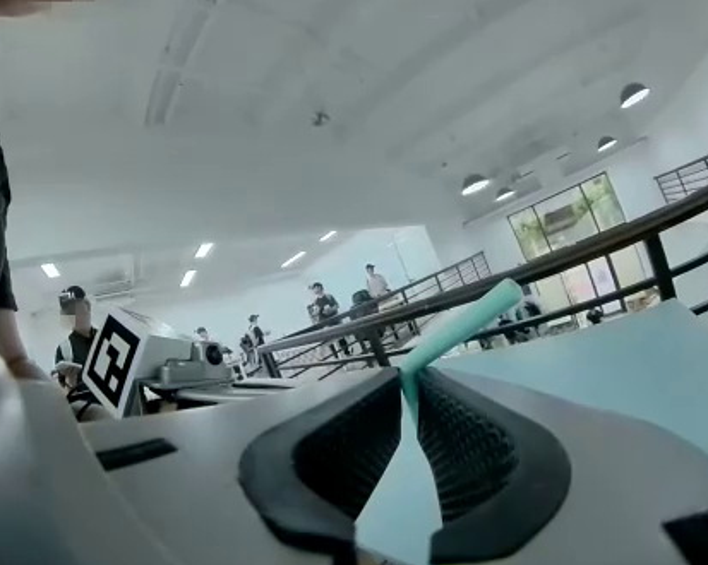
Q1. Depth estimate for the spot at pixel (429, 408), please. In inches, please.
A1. 3.9 in

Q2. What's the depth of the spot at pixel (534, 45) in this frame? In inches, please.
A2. 87.0 in

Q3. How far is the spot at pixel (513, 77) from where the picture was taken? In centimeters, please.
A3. 285.7 cm

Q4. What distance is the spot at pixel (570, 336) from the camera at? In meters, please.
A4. 0.729 m

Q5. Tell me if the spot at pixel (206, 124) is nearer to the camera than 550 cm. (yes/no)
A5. yes

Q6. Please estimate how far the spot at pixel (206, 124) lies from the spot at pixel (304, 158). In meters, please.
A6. 1.499 m

